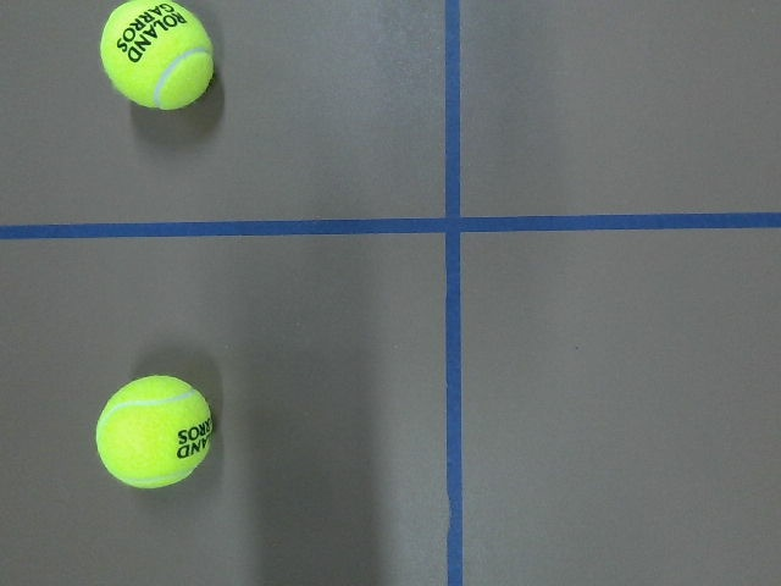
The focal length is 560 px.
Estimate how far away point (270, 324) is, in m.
0.39
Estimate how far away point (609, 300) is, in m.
0.38
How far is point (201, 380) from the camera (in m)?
0.39
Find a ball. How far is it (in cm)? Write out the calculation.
Location: (153, 432)
Edges: (140, 378), (167, 483)
Apparent size = √((167 − 140)² + (483 − 378)²) = 108 px
Real size ≈ 6.6 cm
Depth = focal length × real size / apparent size = 560 × 6.6 / 108 = 34.2 cm
